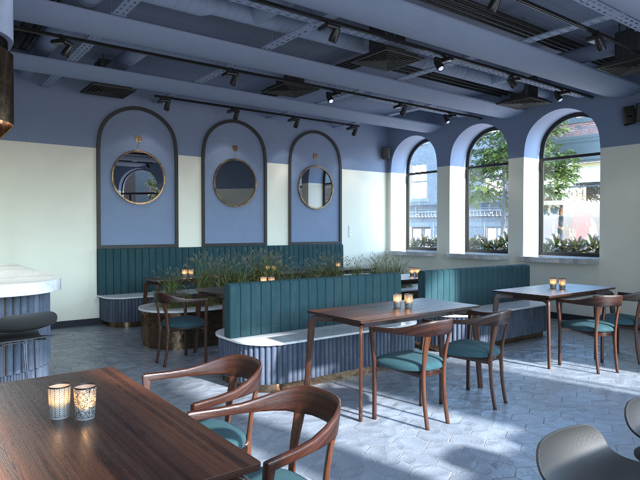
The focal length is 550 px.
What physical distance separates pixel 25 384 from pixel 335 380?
3258mm

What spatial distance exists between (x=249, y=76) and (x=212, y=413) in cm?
747

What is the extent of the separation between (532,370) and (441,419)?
1.93 m

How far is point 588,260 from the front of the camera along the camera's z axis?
8370 millimetres

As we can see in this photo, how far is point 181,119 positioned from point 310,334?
574 cm

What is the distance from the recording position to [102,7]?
6.14m

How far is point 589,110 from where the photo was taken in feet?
28.0

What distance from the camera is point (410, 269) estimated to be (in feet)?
27.1

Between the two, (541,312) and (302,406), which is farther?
(541,312)

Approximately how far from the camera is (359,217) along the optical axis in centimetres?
1160

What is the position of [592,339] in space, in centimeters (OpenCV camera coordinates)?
(360, 131, 732)

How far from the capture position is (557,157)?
31.1 feet

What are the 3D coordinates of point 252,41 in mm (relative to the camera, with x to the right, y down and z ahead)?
(-878, -2593, 7242)

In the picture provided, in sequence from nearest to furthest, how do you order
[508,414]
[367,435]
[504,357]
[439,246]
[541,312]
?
[367,435] < [508,414] < [504,357] < [541,312] < [439,246]

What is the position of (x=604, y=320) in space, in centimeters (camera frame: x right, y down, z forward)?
(314, 89, 611)

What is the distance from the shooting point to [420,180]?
1198 centimetres

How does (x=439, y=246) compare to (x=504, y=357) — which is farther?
(x=439, y=246)

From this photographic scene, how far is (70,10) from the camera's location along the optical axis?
199 inches

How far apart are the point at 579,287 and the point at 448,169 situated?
4572 mm

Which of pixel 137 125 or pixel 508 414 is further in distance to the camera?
pixel 137 125

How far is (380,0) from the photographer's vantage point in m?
4.81

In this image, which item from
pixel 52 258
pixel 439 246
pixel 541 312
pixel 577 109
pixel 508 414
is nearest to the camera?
pixel 508 414

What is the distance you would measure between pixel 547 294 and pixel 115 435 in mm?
5067
